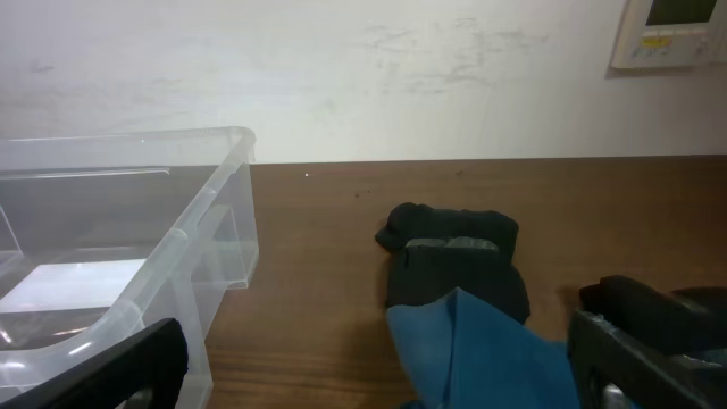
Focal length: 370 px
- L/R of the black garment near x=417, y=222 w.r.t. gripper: right
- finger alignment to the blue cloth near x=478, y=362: right: 6.4 cm and down: 9.1 cm
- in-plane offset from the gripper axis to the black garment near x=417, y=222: right: 6.0 cm and down: 11.5 cm
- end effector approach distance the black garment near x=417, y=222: 28.7 cm
